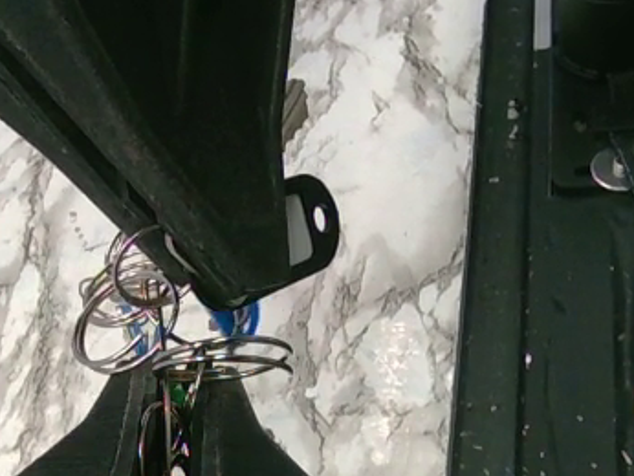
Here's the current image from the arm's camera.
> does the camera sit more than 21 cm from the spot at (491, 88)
Yes.
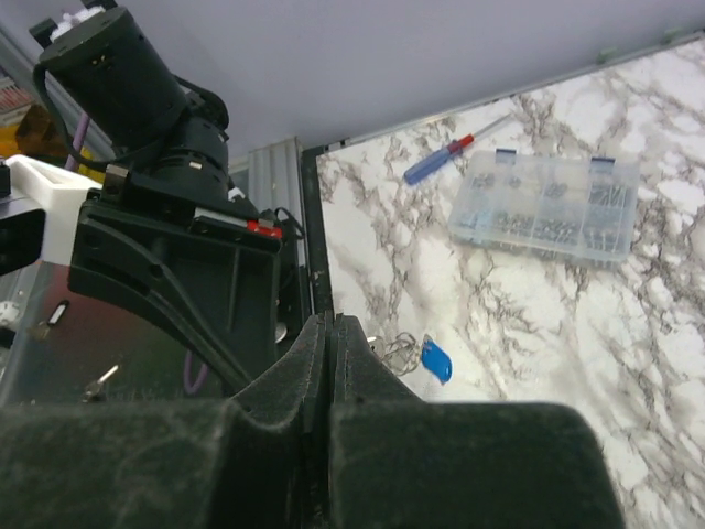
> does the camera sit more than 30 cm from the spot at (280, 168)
Yes.
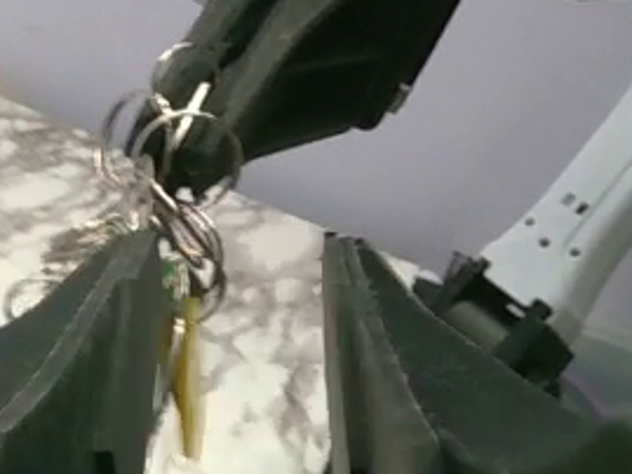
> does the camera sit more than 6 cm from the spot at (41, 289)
Yes.
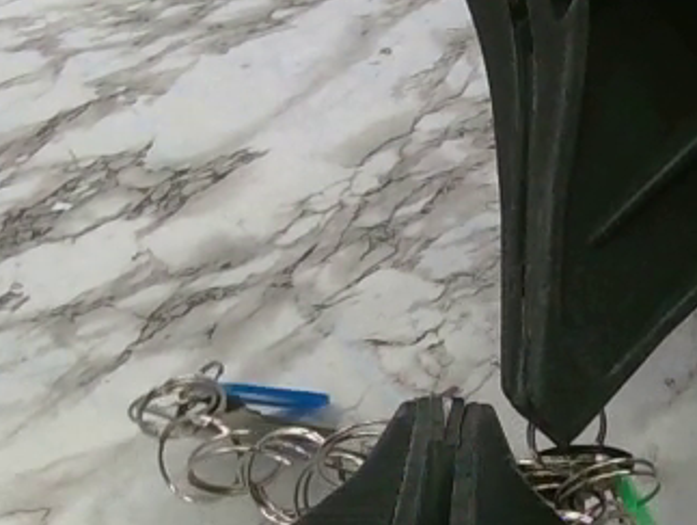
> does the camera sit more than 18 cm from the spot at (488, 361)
Yes.
